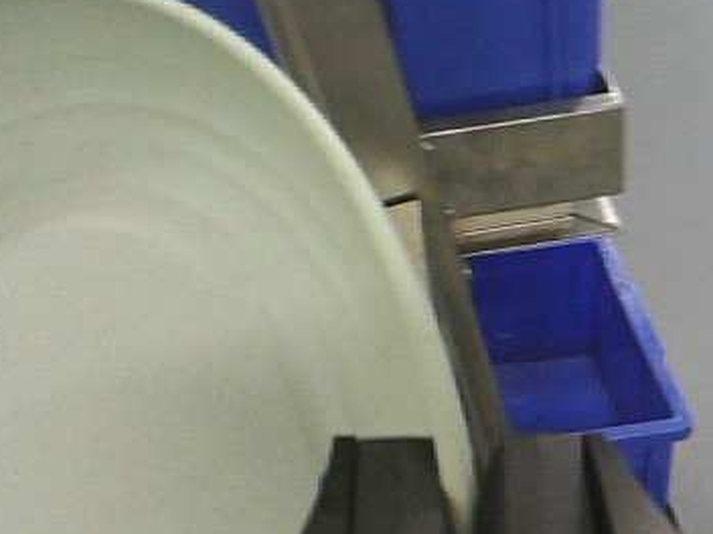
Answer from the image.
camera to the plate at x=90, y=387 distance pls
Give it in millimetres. approx. 174 mm
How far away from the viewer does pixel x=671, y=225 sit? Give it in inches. approx. 67 in
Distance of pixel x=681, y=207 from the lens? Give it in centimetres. approx. 173 cm
